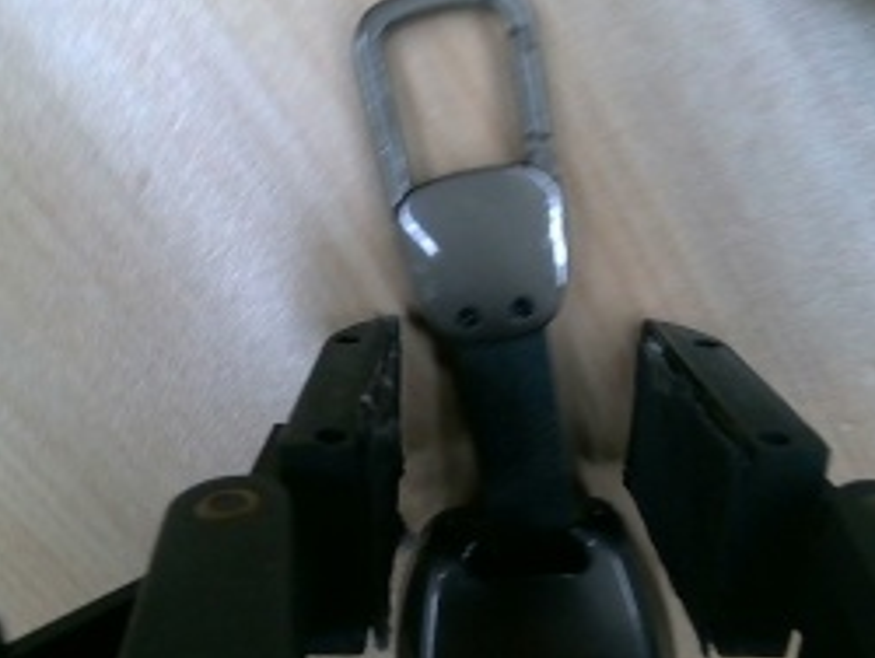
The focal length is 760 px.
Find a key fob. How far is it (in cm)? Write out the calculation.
Position in the image: (533, 645)
Edges: (400, 638), (666, 638)
Apparent size = 666 - 400 = 266 px
Actual size: about 3.0 cm
Depth = focal length * actual size / apparent size = 760 * 3.0 / 266 = 8.6 cm
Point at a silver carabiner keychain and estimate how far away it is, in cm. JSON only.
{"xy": [481, 218], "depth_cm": 8.3}
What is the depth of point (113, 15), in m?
0.093
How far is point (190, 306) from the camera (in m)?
0.105
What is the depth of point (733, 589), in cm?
7.3
